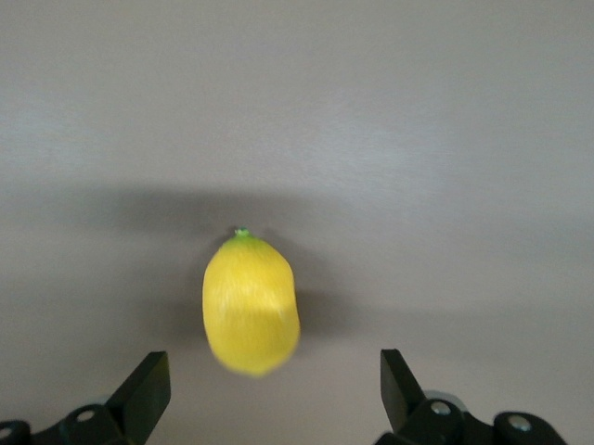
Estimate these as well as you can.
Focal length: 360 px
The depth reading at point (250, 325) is 21.5 cm.
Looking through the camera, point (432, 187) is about 25.9 cm away.
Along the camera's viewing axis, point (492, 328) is 27.4 cm out.
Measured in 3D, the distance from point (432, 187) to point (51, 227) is 27.8 cm.
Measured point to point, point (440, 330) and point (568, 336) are 10.1 cm apart.
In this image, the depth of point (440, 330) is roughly 27.3 cm.
